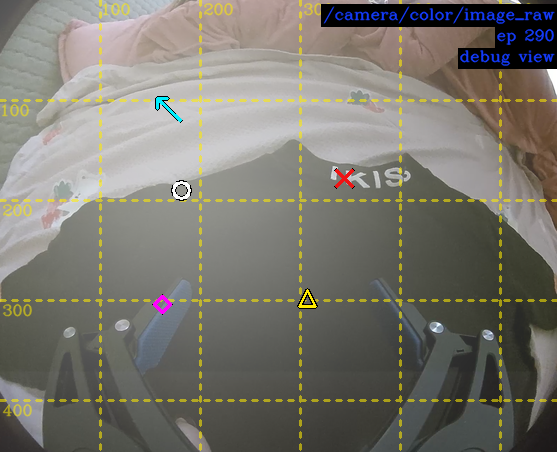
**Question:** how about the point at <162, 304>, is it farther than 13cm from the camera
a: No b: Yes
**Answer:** a

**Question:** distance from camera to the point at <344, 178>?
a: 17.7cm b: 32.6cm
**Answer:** a

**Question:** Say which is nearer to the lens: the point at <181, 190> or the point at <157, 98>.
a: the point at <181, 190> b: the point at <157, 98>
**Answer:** a

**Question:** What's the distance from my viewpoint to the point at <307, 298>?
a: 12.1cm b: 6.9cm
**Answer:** a

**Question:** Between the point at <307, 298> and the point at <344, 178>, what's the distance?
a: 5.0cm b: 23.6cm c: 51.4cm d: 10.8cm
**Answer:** d

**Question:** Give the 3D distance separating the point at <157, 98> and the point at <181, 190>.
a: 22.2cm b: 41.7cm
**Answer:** a

